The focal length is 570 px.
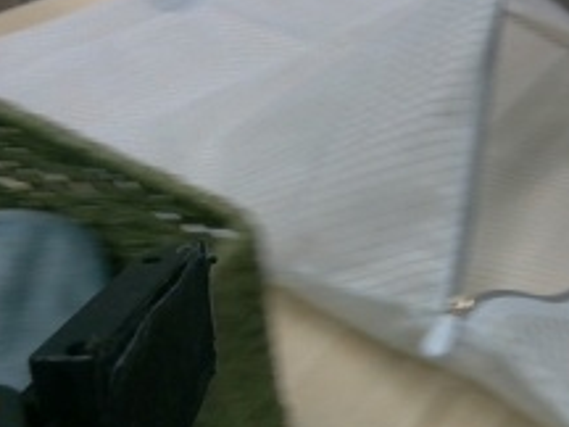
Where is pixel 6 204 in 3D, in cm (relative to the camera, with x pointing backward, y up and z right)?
(-25.8, 0.3, -11.3)

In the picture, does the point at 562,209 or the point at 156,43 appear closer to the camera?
the point at 562,209

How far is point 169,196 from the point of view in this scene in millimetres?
188

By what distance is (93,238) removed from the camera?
0.235m

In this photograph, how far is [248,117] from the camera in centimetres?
38.4

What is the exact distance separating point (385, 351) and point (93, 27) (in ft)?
1.091

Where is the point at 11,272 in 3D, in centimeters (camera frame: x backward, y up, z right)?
(-22.5, -2.2, -9.8)

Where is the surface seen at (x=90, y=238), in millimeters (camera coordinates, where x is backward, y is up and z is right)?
(-235, -10, -73)

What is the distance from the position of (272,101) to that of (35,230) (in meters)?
0.200

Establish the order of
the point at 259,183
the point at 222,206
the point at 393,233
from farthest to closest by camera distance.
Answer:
the point at 259,183 → the point at 393,233 → the point at 222,206

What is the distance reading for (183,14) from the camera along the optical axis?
0.473 meters

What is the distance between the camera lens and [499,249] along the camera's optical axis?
30.0 centimetres

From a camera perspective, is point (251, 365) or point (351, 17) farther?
point (351, 17)

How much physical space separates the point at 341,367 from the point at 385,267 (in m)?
0.052

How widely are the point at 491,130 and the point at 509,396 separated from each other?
0.652 feet

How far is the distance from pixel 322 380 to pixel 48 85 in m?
0.272

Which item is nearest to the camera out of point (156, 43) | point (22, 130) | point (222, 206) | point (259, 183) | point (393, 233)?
point (222, 206)

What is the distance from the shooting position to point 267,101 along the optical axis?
39.6 cm

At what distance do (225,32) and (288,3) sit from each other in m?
0.072

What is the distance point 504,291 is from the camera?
279mm

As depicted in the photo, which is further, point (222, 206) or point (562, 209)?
point (562, 209)

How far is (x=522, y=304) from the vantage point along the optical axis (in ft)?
0.895

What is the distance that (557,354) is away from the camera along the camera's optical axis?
24.8 centimetres
